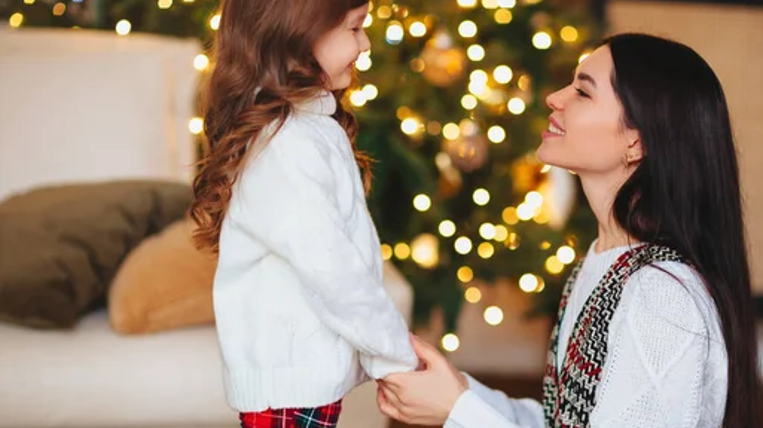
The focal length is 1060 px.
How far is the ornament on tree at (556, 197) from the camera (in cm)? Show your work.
Opposite edges: (566, 170), (548, 225)
Physical size ≈ 19.1 cm
Size in pixels = √((566 - 548)² + (225 - 170)²) = 58 px
Depth = focal length · physical size / size in pixels = 1060 · 19.1 / 58 = 349.1 cm
